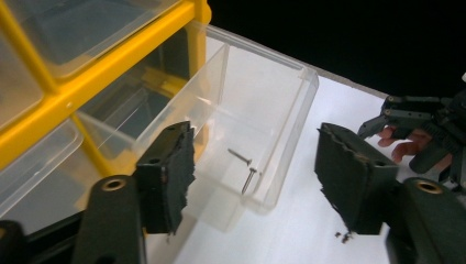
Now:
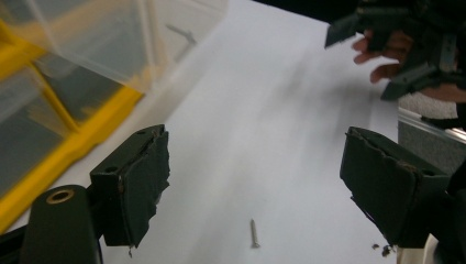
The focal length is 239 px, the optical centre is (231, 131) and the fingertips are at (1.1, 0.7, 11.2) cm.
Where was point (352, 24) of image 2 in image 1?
[381, 125]
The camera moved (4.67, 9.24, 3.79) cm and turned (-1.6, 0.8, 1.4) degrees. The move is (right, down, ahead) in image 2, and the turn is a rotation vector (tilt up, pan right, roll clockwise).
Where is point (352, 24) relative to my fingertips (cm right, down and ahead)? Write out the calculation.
In image 1: (381, 125)
Lens distortion: small
Without the rotation = (381, 125) rotated by (1.6, -0.8, -1.4) degrees = (376, 115)
Disparity in y = 115 - 24 = 91 px
Pixels from centre = 115 - 131 = -16 px
Depth = (focal length * move down - pixels from centre * move ahead) / disparity = (239 * 9.24 - (-16) * 3.79) / 91 = (2208.36 - (-60.64)) / 91 = 2269 / 91 = 24.9 cm
Right of the camera: about 12.7 cm
Down from the camera: about -11.3 cm
Offset = (right, down, depth) - fingertips = (12.7, -11.3, 24.9) - (1.1, 0.7, 11.2) = (11.6, -12.0, 13.7) cm
Would closing now pinch that exact spot? no
